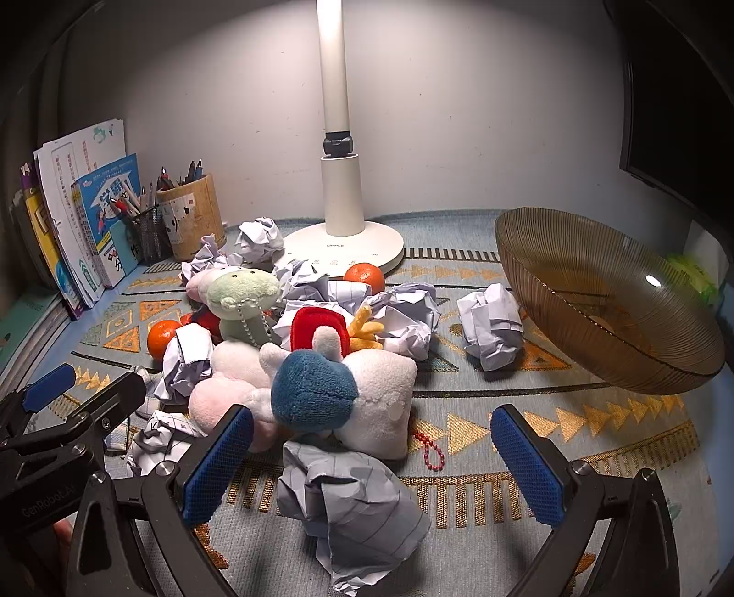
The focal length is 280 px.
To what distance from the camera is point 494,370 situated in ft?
0.63

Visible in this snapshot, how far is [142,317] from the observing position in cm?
26.2

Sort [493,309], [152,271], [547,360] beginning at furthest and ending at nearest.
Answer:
[152,271]
[547,360]
[493,309]

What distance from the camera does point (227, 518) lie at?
0.376 feet

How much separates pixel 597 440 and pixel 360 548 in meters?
0.17

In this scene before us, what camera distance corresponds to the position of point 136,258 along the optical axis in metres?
0.39

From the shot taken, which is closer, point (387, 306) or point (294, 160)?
point (387, 306)

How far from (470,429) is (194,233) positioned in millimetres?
416

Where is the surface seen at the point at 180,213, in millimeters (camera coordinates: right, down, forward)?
(-270, -157, 314)

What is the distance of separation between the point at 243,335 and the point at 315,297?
57 millimetres

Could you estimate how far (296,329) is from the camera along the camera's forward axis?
0.455 ft

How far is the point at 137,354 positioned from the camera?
0.706 feet

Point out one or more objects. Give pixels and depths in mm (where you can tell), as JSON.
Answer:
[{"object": "amber glass bowl", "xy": [596, 298]}, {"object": "crumpled paper ball", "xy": [358, 515], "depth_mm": 72}]

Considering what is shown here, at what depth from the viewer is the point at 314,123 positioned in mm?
314

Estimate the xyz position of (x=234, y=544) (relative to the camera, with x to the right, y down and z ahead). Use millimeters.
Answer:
(-72, 118, 103)

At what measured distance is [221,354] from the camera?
0.15 m

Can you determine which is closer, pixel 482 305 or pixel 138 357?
pixel 482 305

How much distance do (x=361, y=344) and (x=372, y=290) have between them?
7.9 cm
